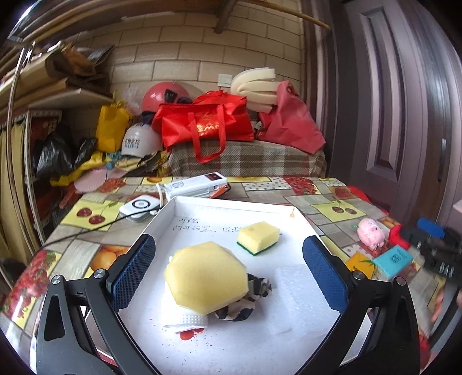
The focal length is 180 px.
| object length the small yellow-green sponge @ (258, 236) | 6.6 cm. |
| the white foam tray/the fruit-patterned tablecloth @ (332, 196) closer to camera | The white foam tray. |
